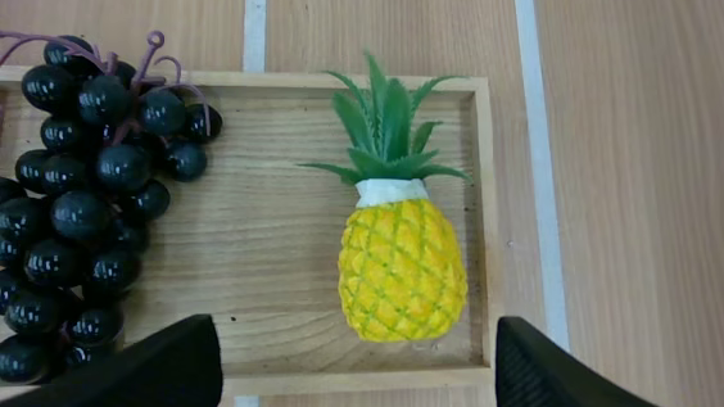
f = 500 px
Prompt: Hey, how wide's the grape? Tell me briefly.
Response: Approximately 21 mm.

Prompt: How far does the camera sit from the wooden tray? Answer in a sentence.
Response: It's about 260 mm away.

Prompt: Calculate the distance from the pineapple at (398, 263) to the grape at (89, 199). Tell me briefly.
Response: Estimated: 131 mm.

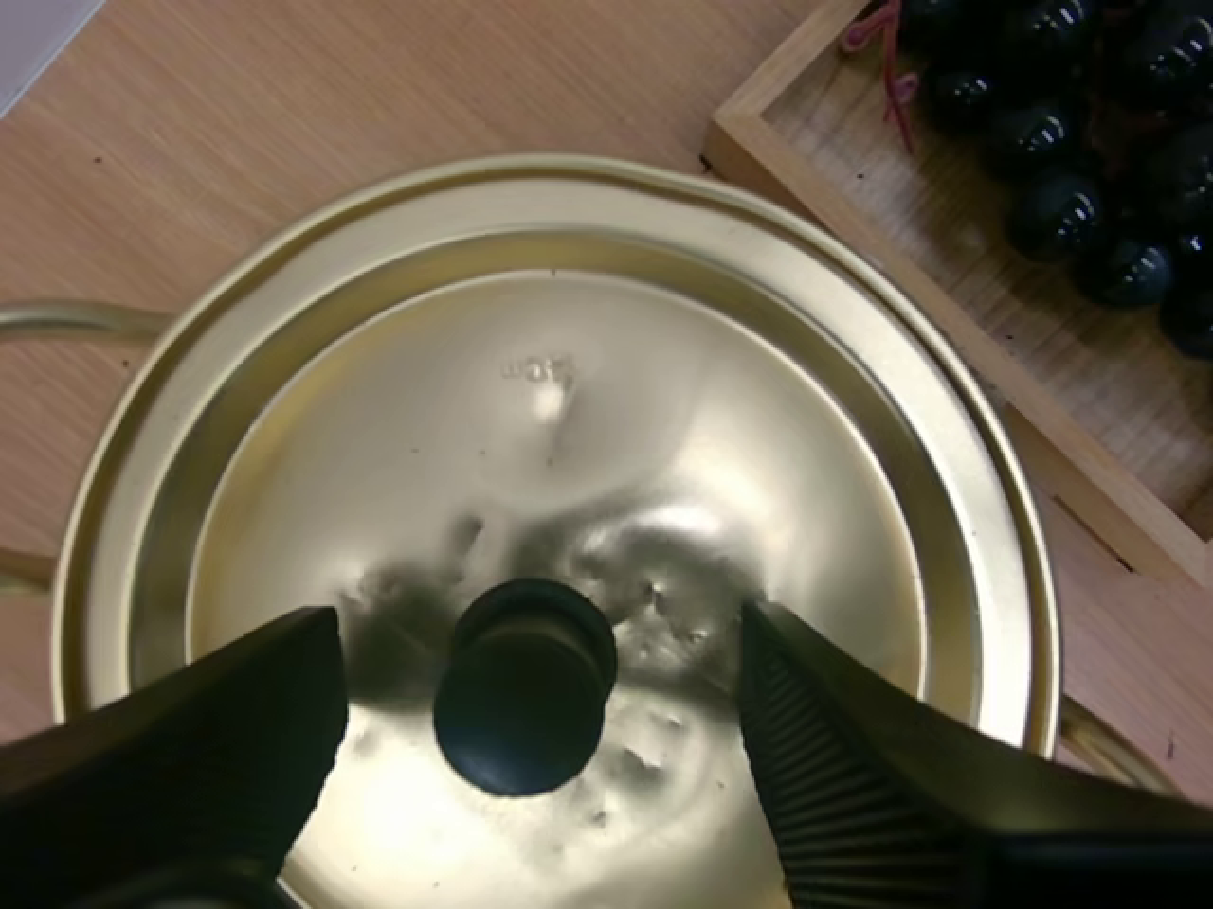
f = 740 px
Prompt: Hey, how wide's the small black knob? Tell me briefly.
Response: Approximately 24 mm.

Prompt: How far does the camera sit from the small black knob? Answer in a sentence.
Response: It's about 106 mm away.

